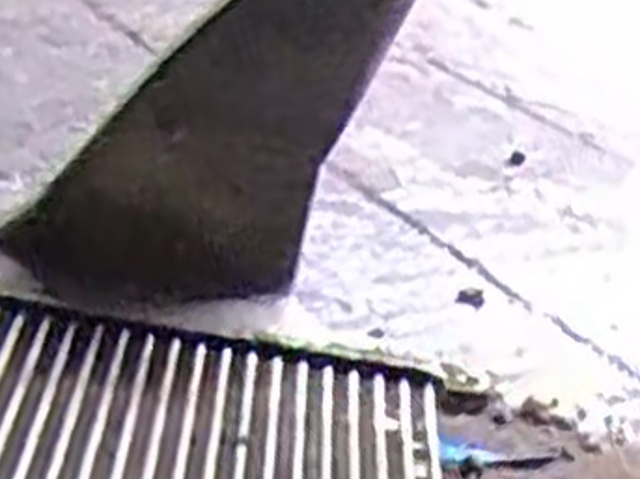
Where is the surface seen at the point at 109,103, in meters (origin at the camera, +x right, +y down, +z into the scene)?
(-0.270, -0.173, 1.711)

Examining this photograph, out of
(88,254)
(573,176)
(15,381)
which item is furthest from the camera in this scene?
(573,176)

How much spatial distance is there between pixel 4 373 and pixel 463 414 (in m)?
0.353

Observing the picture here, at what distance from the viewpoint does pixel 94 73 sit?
1.731 metres

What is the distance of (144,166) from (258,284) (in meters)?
0.124

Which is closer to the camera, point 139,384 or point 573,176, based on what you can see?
point 139,384

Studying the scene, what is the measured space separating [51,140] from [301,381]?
2.272 ft

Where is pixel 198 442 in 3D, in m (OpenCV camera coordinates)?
(-0.078, 0.131, 0.853)

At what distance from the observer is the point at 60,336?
91.8cm

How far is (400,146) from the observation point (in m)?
1.616

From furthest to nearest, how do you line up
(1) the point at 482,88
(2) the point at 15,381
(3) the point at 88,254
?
(1) the point at 482,88 → (3) the point at 88,254 → (2) the point at 15,381

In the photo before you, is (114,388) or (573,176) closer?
(114,388)

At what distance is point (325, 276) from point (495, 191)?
1.194 feet

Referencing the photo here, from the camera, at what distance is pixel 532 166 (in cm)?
162.9

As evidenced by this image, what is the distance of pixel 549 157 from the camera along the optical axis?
65.90 inches

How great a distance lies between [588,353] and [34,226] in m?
0.547

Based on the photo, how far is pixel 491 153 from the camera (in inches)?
65.11

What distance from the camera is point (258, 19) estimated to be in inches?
35.23

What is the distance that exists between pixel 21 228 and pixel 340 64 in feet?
0.853

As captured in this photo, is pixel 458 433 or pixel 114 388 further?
pixel 458 433

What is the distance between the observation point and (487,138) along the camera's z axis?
1.699 metres

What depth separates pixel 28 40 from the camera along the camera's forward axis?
1.769 m

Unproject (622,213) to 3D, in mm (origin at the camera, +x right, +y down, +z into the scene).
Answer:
(351, -30, 1580)
